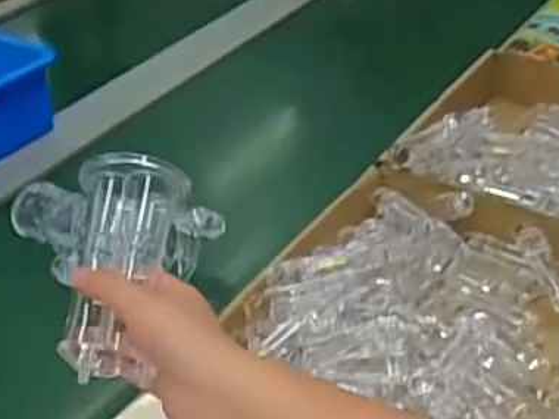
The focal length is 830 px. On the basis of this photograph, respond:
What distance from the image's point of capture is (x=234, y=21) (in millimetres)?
1196

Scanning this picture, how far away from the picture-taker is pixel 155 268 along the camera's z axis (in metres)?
0.515

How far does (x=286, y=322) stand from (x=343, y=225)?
134mm

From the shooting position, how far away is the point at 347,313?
0.621 m

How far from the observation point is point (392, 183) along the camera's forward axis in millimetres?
748

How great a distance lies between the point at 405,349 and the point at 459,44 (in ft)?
3.865

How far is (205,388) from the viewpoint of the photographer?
0.424 m

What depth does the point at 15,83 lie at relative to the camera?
874 millimetres

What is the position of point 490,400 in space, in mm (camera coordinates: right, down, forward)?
(144, 131, 566)

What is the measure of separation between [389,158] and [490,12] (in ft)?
3.359

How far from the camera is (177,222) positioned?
73.5cm

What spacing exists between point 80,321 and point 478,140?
482 mm

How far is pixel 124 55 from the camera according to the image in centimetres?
164.2

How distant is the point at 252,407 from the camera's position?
1.357 ft

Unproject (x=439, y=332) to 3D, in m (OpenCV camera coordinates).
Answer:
(0.116, 0.090, 0.604)

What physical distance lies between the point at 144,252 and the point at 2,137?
0.446 meters

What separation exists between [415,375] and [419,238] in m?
0.148

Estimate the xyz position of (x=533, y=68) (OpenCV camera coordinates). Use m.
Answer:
(0.276, -0.153, 0.914)
